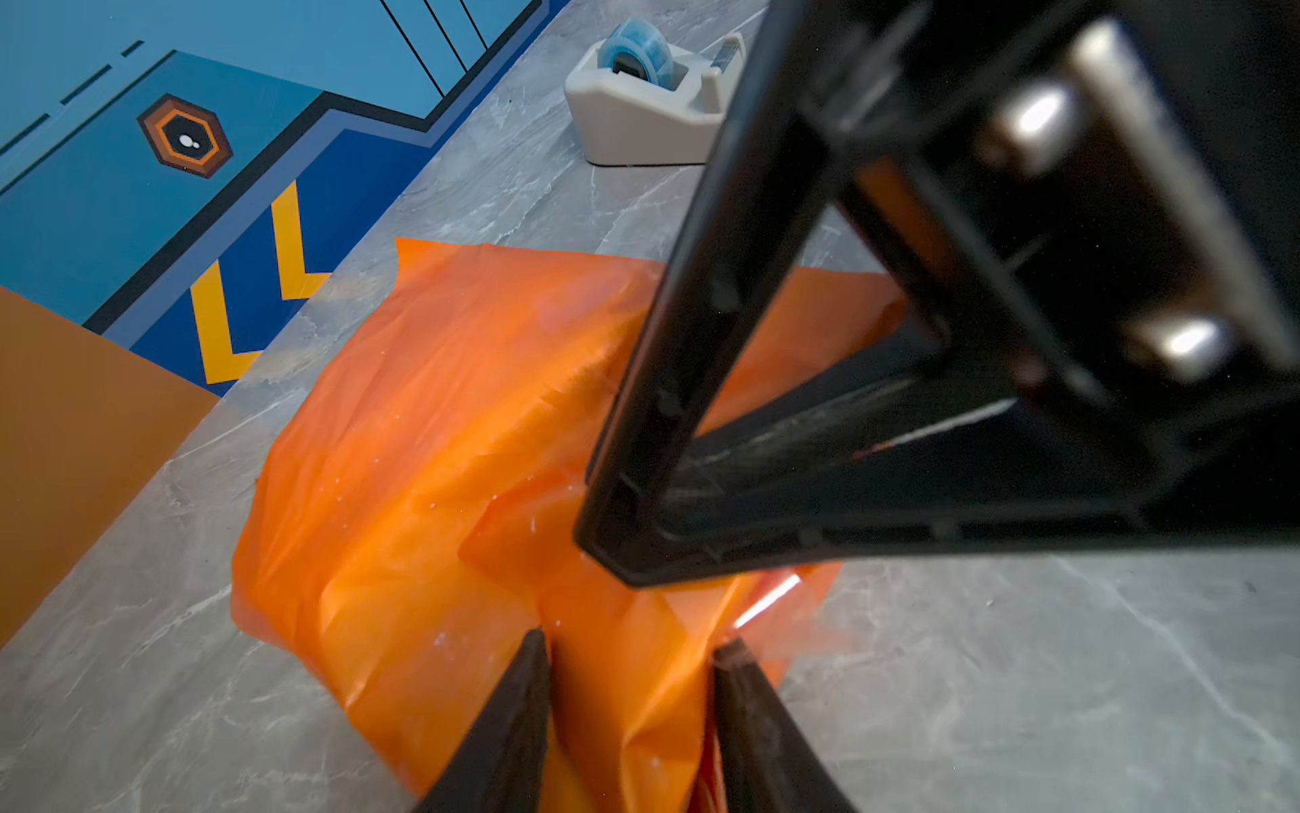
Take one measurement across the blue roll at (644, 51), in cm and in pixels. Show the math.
Actual size ≈ 4.2 cm
Edge pixels: (605, 39), (673, 60)
Apparent size = sqrt((673 - 605)^2 + (60 - 39)^2) = 71 px
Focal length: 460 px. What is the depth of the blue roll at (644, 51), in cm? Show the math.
Distance from the camera = focal length * actual size / apparent size = 460 * 4.2 / 71 = 27.2 cm
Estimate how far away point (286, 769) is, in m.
0.187
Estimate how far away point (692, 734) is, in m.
0.080
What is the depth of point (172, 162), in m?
0.317
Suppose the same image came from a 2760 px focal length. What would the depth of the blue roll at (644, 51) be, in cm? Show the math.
Distance from the camera = focal length * actual size / apparent size = 2760 * 4.2 / 71 = 163.3 cm
